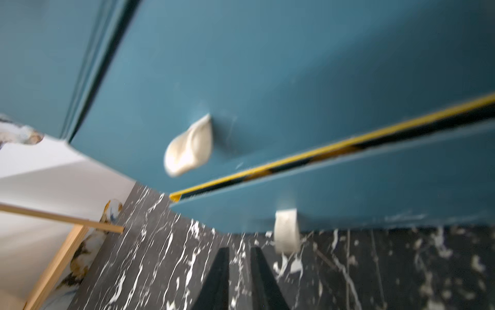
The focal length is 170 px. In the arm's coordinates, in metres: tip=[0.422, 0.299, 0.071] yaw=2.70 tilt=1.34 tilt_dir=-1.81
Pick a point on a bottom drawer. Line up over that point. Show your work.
Bottom drawer: pixel (374, 187)
Spot straight below the gripper: (241, 256)
Offset right in the picture ≈ 0.071 m
Offset up in the picture ≈ 0.014 m
Picture right, in the arm's axes = (cos(yaw), sin(yaw)) = (cos(2.70), sin(2.70)) = (-0.904, 0.427)
Picture up, in the arm's axes = (-sin(yaw), cos(yaw)) = (-0.427, -0.904)
Move = offset right · picture right + offset up · picture up = 0.071 · (-0.904, 0.427) + 0.014 · (-0.427, -0.904) = (-0.070, 0.018) m
Target = tip + move = (0.422, 0.299) + (-0.070, 0.018) = (0.352, 0.317) m
Distance to move = √((-0.070)² + 0.018²) = 0.072 m
Lined up to begin with (within 0.02 m)? 0.072 ≥ 0.02, so no
